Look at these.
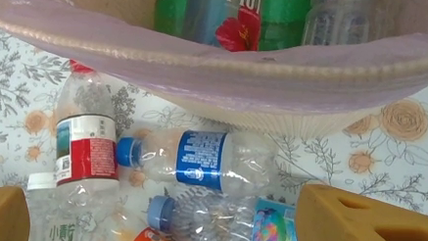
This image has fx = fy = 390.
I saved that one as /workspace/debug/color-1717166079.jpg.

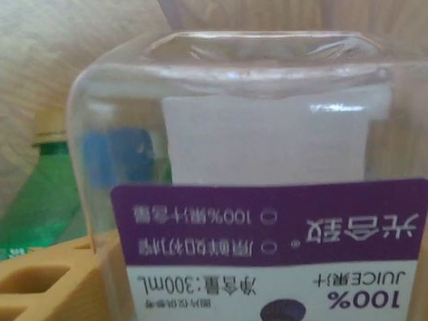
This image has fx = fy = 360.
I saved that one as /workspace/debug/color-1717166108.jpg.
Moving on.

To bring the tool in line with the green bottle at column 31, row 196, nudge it left.
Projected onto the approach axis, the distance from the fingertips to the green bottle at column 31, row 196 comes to 65 millimetres.
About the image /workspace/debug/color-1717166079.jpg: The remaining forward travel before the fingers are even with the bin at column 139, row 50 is 40 millimetres.
